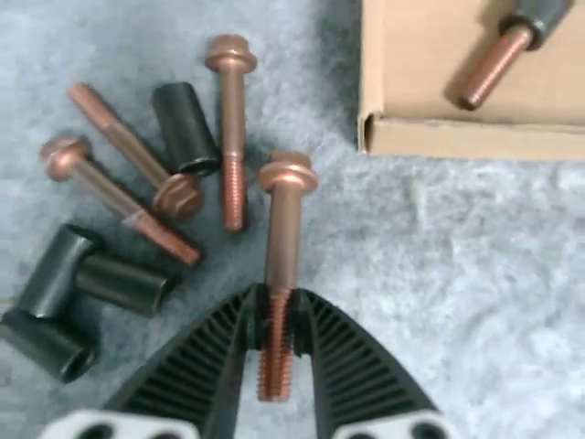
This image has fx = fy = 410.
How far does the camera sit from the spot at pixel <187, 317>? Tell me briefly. It's roughly 0.158 meters from the lens.
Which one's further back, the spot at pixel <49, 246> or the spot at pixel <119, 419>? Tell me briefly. The spot at pixel <49, 246> lies farther out.
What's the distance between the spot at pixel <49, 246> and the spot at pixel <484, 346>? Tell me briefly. Around 0.162 meters, point to point.
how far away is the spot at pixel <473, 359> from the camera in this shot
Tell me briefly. Maybe 0.143 meters.
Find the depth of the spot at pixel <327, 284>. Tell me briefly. The camera is 0.152 meters from the spot at pixel <327, 284>.
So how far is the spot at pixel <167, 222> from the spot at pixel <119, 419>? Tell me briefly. roughly 0.099 meters
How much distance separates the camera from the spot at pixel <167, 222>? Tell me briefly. The spot at pixel <167, 222> sits about 0.161 meters away.
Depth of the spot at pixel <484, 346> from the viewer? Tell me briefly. That's 0.143 meters.
